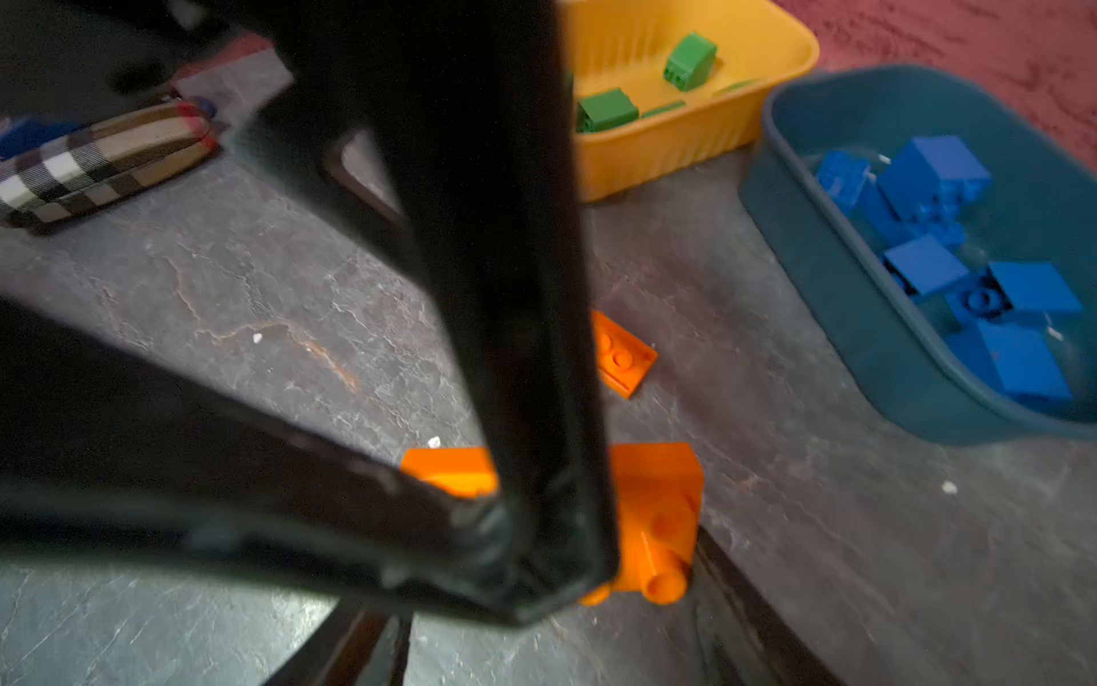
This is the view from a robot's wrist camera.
(1) If the image's left-right axis were kept as is, which side of the blue lego seen at (935, 177) would the green lego seen at (691, 60) be on: left or right?
Solution: left
(2) Drawing a vertical divider line midway between the orange lego seen at (657, 470) and the blue lego seen at (935, 177), which side of it is the orange lego seen at (657, 470) on, right or left?
Solution: left
(3) Of the statements the blue lego seen at (935, 177) is nearer or the green lego seen at (691, 60) is nearer, regarding closeness to the lens, which one holds?
Solution: the blue lego is nearer
(4) If a ripple spread out evenly in all directions from the camera, which object would it pass first, the blue lego seen at (935, 177) or the green lego seen at (691, 60)?
Solution: the blue lego
